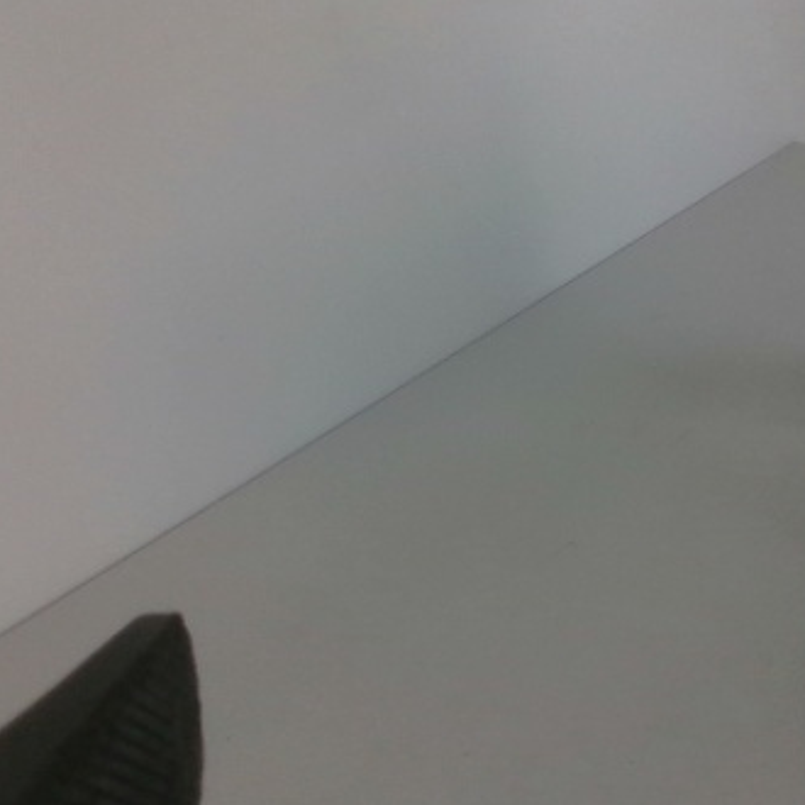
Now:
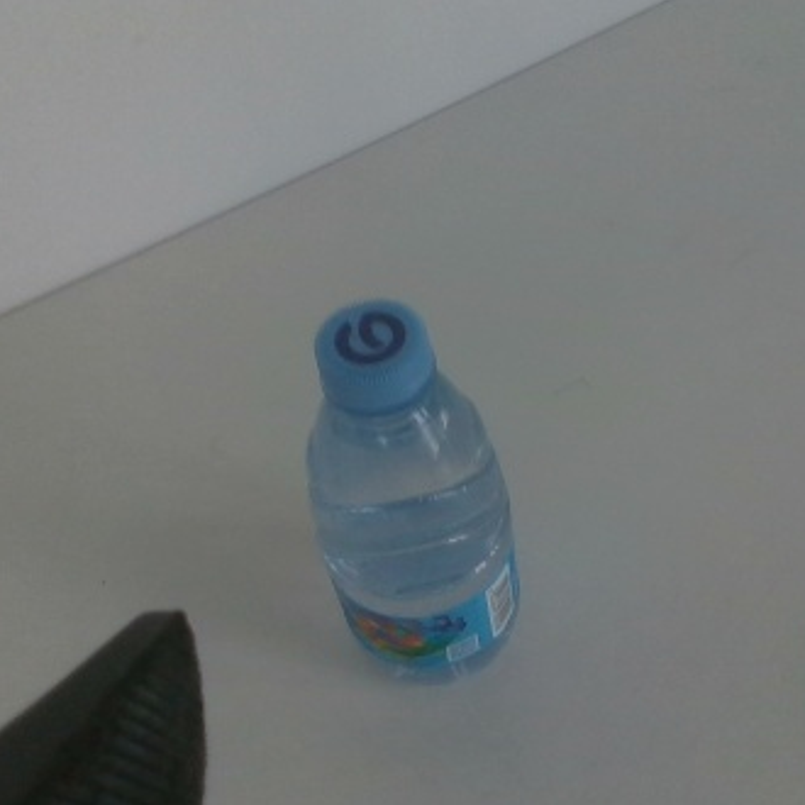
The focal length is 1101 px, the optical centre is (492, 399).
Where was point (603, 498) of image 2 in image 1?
[595, 625]
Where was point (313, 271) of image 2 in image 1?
[357, 490]
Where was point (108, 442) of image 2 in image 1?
[215, 639]
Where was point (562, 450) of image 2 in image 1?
[560, 594]
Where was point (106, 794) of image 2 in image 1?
on the gripper
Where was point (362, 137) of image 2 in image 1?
[383, 384]
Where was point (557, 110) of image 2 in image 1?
[530, 343]
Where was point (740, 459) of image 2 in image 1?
[695, 581]
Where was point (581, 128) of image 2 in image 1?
[550, 353]
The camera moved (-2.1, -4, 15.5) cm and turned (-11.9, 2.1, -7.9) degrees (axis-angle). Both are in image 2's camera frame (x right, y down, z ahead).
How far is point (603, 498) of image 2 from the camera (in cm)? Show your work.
Match in image 1: (595, 625)
Lens distortion: small
Without the rotation = (595, 625) rotated by (11.9, -2.1, 7.9) degrees = (537, 403)
Parallax in y = 403 - 498 = -95 px
Pixels from centre = 403 - 399 = 4 px
Depth = (focal length * move down - pixels from centre * move ahead) / parallax = (1101 * (-4) - 4 * 15.5) / (-95) = (-4404 - 62) / (-95) = -4466 / (-95) = 47.0 cm
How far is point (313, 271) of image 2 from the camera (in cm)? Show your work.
Match in image 1: (357, 490)
Lens distortion: small
Without the rotation = (357, 490) rotated by (11.9, -2.1, 7.9) degrees = (319, 238)
Parallax in y = 238 - 271 = -33 px
Pixels from centre = 238 - 399 = -161 px
Depth = (focal length * move down - pixels from centre * move ahead) / parallax = (1101 * (-4) - (-161) * 15.5) / (-33) = (-4404 - (-2495.5)) / (-33) = -1908.5 / (-33) = 57.8 cm
